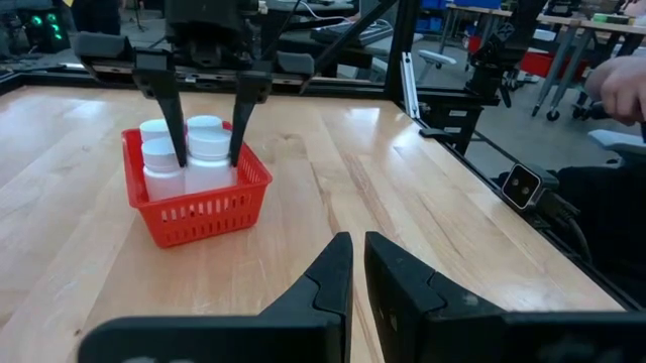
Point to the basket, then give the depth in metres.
(200, 210), 0.273 metres

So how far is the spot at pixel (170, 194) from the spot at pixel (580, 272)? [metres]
0.406

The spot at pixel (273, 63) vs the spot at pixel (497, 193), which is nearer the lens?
spot at pixel (273, 63)

